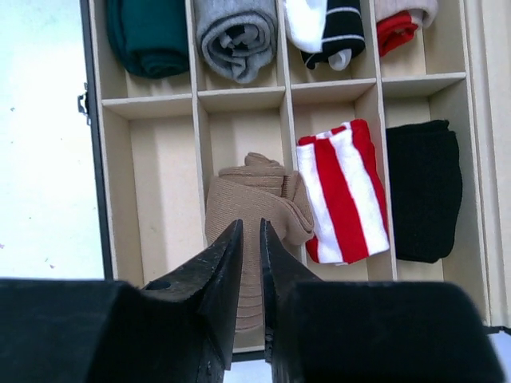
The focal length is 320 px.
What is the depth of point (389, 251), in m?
0.20
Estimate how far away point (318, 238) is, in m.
0.20
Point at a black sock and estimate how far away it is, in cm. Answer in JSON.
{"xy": [423, 192], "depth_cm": 19.5}
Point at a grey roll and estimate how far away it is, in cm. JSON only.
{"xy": [235, 33], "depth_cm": 19.0}
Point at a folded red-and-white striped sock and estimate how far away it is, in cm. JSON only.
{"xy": [343, 192], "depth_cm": 19.0}
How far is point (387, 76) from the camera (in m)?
0.23
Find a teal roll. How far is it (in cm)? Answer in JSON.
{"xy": [148, 33], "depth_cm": 18.7}
